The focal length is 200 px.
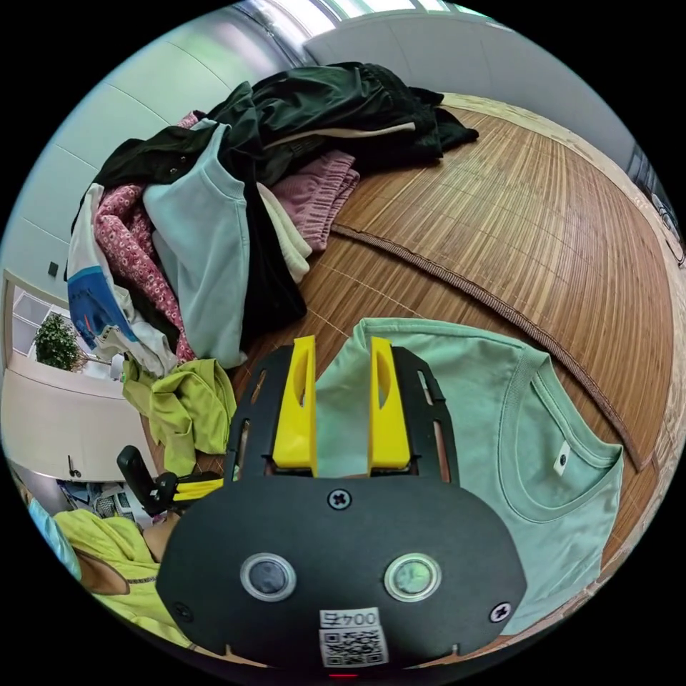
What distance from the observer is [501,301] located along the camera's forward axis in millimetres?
218

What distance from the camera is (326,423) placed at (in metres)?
0.289

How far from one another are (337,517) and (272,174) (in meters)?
0.508

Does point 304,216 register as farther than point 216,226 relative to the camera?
Yes

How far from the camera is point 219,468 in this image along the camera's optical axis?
37.0 cm

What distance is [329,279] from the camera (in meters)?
0.346

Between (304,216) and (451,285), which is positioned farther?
(304,216)

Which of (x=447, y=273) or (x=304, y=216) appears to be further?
(x=304, y=216)

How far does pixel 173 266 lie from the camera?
1.020ft

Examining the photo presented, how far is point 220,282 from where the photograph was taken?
28.9 cm

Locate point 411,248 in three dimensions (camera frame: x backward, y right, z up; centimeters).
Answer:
(-29.0, 11.5, 16.3)

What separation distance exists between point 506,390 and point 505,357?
4.2 centimetres

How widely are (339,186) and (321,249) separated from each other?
0.151 m

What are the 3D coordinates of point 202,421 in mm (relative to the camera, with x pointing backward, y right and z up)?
(-358, -300, -157)

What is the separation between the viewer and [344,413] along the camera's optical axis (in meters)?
0.282

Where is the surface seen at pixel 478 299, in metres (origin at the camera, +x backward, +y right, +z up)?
(-0.236, 0.192, 0.069)

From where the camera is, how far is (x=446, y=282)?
0.852 feet

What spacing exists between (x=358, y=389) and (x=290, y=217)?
36.3 centimetres

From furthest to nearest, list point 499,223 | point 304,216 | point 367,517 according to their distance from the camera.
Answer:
point 304,216, point 499,223, point 367,517

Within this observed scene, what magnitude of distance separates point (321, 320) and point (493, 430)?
0.994 ft

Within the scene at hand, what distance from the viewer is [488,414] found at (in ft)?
0.668

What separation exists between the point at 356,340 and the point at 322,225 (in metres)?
0.242

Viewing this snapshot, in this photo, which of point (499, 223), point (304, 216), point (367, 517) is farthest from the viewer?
point (304, 216)
